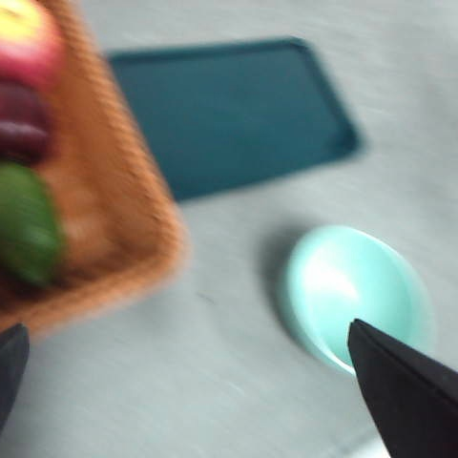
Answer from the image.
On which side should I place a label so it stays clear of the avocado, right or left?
right
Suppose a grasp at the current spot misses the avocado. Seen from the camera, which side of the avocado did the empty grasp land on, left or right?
right
